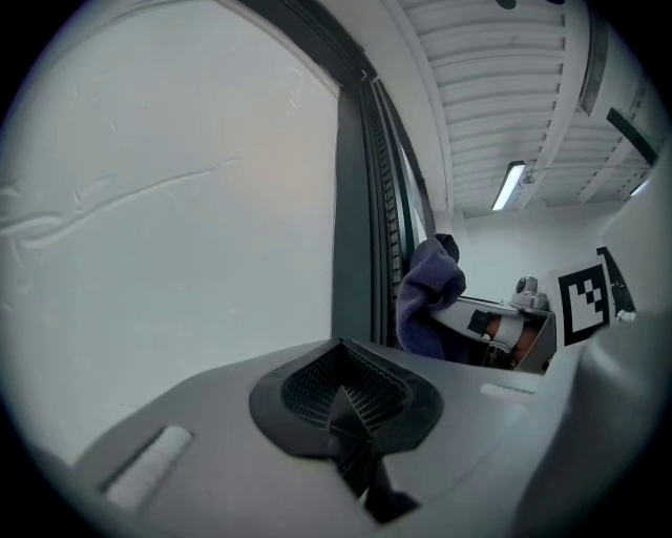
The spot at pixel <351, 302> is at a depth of 17.8 cm.
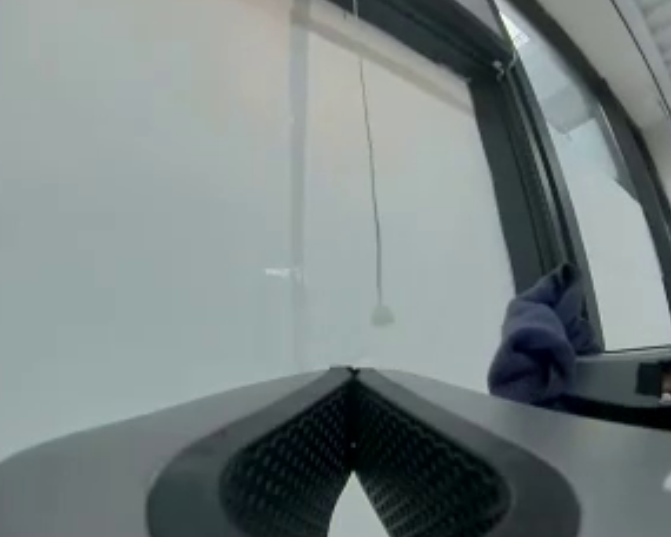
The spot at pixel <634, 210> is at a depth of 140.1 cm.
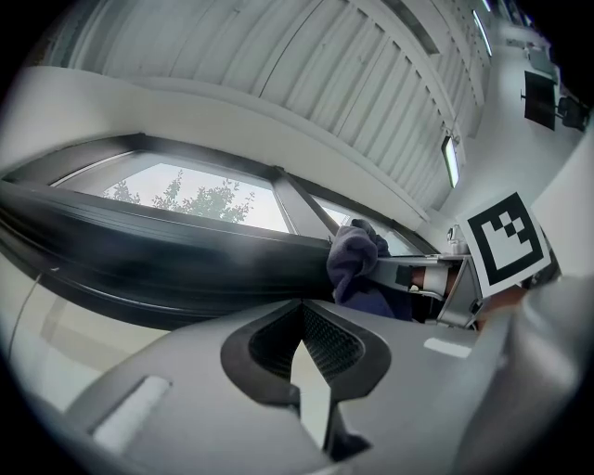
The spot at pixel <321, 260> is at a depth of 16.6 cm.
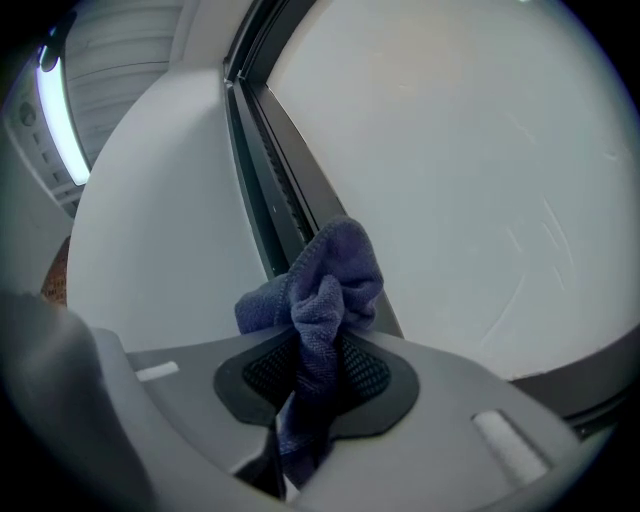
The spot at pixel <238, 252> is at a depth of 18.6 cm.
